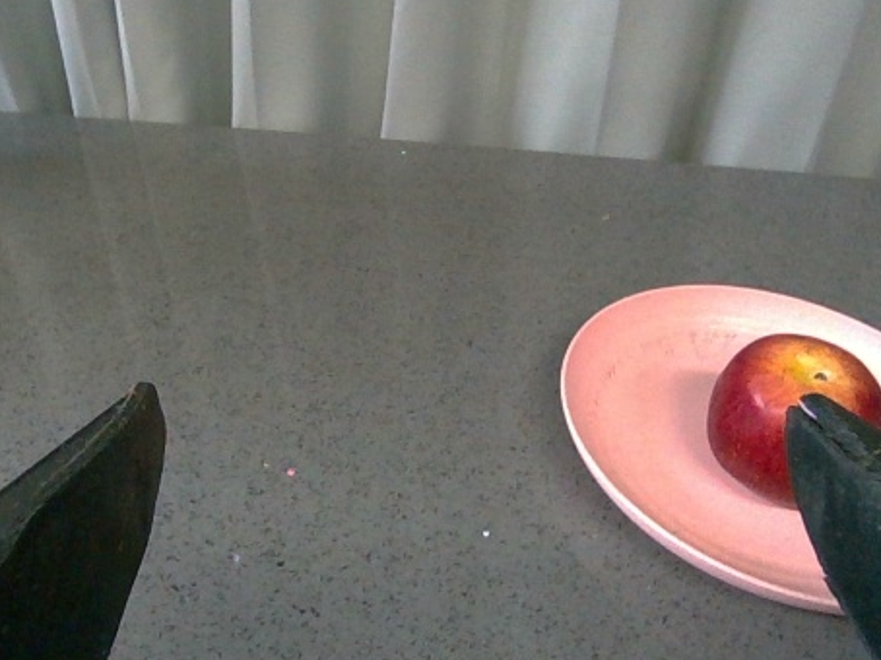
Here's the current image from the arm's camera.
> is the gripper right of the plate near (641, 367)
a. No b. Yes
a
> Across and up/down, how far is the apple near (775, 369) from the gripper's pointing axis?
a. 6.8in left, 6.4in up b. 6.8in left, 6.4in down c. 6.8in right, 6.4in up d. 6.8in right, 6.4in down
d
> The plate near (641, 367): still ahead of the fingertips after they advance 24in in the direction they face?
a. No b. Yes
a
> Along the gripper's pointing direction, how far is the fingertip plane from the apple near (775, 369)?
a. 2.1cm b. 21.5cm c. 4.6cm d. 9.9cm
b
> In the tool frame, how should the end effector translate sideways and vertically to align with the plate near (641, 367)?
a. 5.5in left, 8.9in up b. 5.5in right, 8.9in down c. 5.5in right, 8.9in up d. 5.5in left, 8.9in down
b
